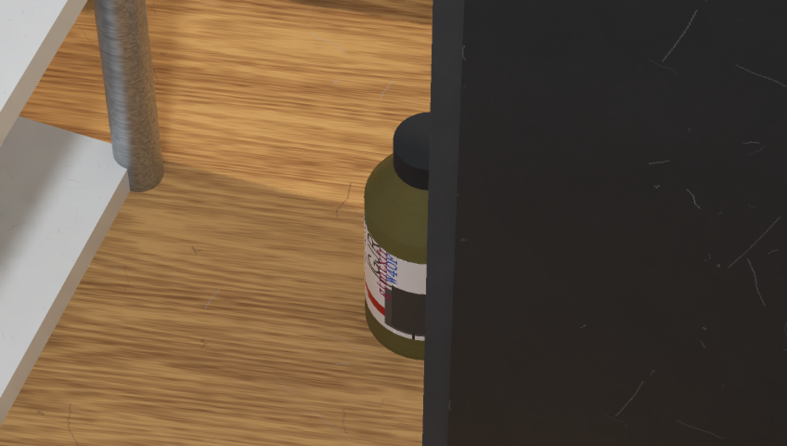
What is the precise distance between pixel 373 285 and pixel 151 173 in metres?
0.131

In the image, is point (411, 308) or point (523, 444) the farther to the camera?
point (411, 308)

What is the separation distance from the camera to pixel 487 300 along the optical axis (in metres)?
0.836

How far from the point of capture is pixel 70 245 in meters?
1.123

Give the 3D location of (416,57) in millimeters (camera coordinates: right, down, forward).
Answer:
(11, -78, 1211)

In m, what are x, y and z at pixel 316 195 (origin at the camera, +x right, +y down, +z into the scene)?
(-0.035, -0.012, 1.161)

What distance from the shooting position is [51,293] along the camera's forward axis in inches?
43.61

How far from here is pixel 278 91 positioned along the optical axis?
3.931ft

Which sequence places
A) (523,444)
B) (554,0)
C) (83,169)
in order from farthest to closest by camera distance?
(83,169), (523,444), (554,0)

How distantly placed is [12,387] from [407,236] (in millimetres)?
184

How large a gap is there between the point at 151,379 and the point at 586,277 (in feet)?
1.082

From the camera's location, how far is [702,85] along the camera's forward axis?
2.421ft

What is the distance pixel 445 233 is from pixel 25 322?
1.106ft

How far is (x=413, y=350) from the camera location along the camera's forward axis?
110.2 cm

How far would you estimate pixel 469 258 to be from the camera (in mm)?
820

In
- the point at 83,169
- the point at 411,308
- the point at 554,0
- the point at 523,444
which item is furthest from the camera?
the point at 83,169

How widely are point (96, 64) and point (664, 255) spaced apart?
1.541ft

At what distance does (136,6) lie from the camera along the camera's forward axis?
106.9 centimetres

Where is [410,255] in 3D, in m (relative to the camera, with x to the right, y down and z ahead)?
(0.007, 0.013, 1.049)

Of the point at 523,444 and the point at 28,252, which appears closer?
the point at 523,444

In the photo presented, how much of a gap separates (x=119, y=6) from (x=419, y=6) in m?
0.210

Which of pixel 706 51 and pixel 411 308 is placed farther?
pixel 411 308

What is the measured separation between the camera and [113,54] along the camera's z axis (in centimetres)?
108.8
